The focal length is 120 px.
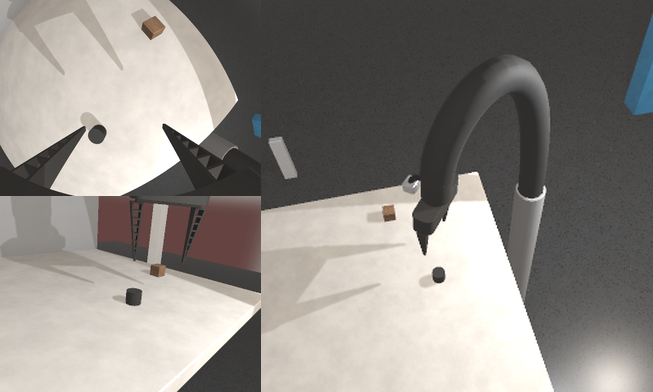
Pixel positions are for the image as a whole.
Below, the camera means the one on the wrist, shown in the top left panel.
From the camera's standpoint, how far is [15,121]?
24.0 cm

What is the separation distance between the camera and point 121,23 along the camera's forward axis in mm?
226

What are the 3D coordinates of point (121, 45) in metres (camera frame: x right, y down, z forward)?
(-0.018, -0.110, 0.230)

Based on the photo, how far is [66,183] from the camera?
255 mm

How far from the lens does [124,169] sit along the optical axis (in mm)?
250

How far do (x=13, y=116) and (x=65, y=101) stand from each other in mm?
230

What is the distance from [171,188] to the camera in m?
1.092

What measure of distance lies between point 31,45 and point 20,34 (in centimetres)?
9.4

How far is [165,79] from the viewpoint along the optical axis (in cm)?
23.6

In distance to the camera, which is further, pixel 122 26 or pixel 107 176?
pixel 107 176

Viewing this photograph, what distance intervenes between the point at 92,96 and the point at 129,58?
109 millimetres

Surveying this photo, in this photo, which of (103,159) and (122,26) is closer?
(122,26)

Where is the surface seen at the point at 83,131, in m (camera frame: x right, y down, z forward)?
(-0.064, 0.045, 0.146)

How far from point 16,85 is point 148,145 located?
409 millimetres

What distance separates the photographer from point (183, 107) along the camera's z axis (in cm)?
24.0

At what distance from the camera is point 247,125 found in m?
1.050

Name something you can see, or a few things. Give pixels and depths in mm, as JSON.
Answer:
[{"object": "block", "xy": [153, 28], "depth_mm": 196}, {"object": "cap", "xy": [97, 134], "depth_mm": 214}]
